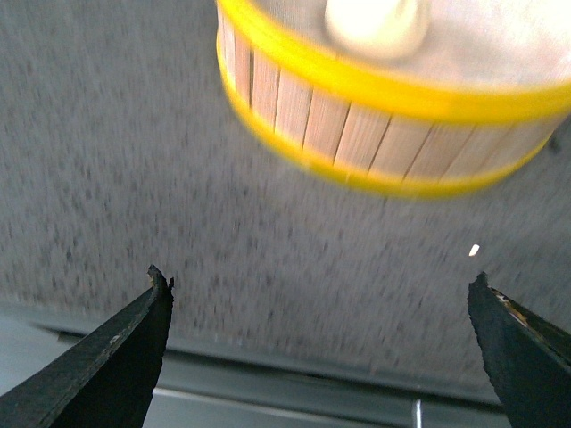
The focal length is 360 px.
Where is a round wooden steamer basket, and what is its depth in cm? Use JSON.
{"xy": [391, 134], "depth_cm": 15.7}
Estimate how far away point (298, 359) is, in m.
0.14
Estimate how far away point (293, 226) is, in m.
0.18
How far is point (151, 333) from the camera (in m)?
0.09
